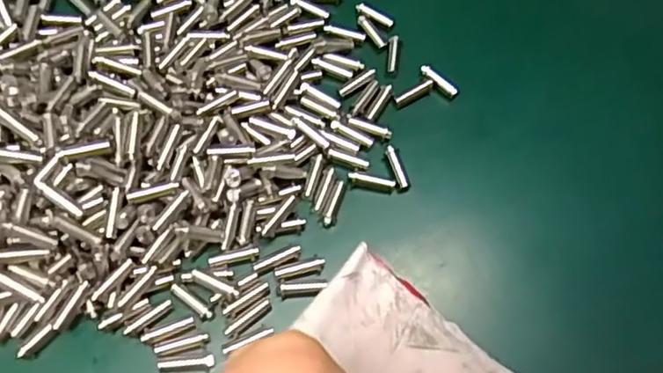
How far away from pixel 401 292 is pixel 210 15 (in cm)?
16.0

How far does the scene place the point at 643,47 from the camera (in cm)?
37.4

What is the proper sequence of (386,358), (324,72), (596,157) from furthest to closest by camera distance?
(596,157), (324,72), (386,358)

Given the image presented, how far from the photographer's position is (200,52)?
0.288m

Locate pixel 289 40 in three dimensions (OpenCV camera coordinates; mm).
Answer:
(-20, -71, 297)

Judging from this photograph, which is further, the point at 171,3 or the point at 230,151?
the point at 171,3

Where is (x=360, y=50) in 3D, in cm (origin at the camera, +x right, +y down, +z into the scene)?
(1.4, -6.8, 30.4)

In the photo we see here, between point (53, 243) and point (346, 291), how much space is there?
0.116 metres

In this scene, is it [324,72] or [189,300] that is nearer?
[189,300]

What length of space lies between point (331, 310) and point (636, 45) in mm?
268

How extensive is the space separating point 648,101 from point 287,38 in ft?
0.822

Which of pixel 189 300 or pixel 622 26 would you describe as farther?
pixel 622 26

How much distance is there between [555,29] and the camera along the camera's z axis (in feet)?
1.369

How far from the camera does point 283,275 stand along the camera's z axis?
0.825 ft

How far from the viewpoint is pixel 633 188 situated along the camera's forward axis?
0.451 m

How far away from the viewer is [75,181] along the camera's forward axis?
247 mm

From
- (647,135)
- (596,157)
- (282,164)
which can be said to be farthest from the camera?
(596,157)

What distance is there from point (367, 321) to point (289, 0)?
0.165 m

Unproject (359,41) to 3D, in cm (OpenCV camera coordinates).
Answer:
(1.4, -7.1, 30.1)

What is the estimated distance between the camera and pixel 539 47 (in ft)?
1.435

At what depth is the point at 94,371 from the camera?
24.1 centimetres

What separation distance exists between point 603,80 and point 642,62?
3.7cm

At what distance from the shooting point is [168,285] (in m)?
0.249
